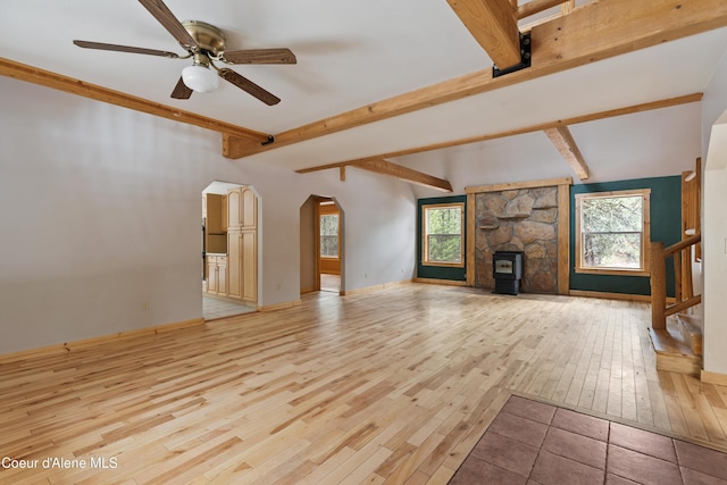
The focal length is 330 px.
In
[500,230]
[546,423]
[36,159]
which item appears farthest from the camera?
[500,230]

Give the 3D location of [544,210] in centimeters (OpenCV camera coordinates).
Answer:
(405, -71, 732)

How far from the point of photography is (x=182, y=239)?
14.6 feet

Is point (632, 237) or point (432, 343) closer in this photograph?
point (432, 343)

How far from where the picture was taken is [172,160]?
4344 mm

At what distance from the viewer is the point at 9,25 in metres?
2.15

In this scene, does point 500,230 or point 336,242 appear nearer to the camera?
point 500,230

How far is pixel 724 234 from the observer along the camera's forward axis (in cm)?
268

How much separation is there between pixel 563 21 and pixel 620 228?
235 inches

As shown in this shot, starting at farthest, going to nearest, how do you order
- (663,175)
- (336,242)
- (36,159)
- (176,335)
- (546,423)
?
(336,242) > (663,175) > (176,335) > (36,159) > (546,423)

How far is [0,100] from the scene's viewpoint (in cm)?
313

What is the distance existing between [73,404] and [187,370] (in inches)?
31.1

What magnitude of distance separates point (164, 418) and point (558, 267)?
7.53 metres

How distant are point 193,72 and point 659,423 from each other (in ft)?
12.5

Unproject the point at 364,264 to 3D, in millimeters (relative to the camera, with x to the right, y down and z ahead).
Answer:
(13, 498, 7555)

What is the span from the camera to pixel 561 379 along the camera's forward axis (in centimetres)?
280

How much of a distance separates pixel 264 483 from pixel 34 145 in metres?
3.95

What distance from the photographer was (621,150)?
596cm

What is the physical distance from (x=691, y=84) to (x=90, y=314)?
6.18 meters

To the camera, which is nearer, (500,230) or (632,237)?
(632,237)

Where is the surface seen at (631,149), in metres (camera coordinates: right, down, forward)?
(4.81, -1.68, 5.89)

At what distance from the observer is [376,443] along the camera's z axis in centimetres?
191

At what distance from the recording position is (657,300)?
12.4 feet
